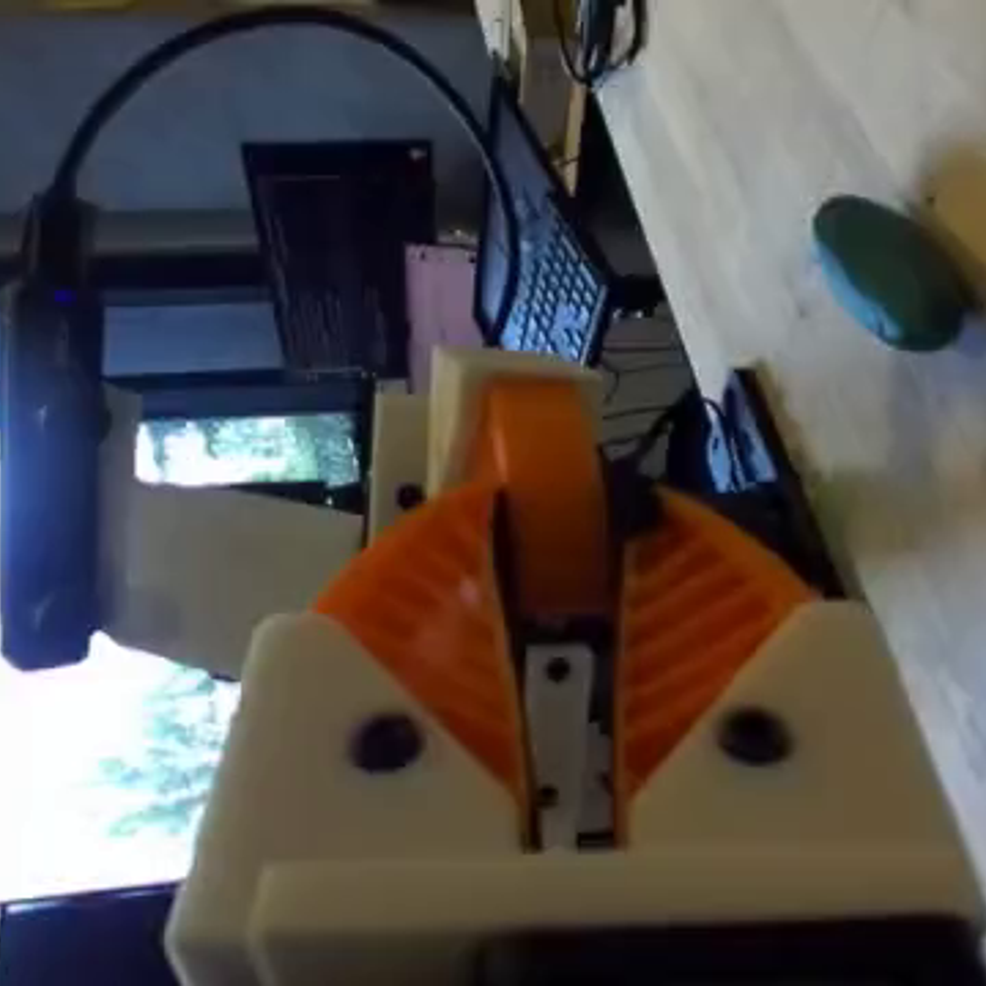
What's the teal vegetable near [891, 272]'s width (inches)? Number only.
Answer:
1.4
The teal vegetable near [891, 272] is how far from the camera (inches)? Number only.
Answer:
12.7
